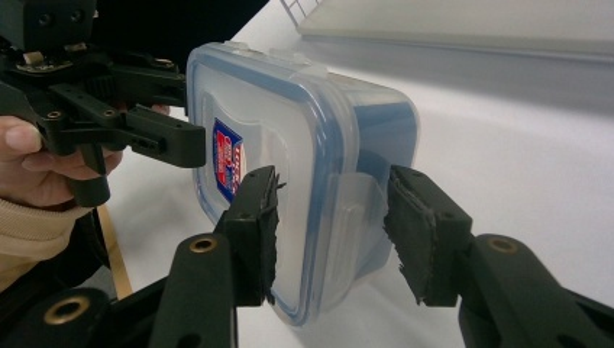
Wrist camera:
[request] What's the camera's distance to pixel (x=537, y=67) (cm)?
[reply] 19.7 centimetres or so.
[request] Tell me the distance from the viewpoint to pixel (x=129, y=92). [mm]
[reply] I'd say 206 millimetres.
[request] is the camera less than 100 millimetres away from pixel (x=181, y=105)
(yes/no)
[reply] No.
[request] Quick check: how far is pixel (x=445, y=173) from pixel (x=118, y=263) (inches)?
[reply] approx 12.2 inches
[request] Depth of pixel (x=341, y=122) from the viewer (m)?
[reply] Approximately 0.087 metres.
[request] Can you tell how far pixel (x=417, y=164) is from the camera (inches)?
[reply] It's about 8.0 inches away.
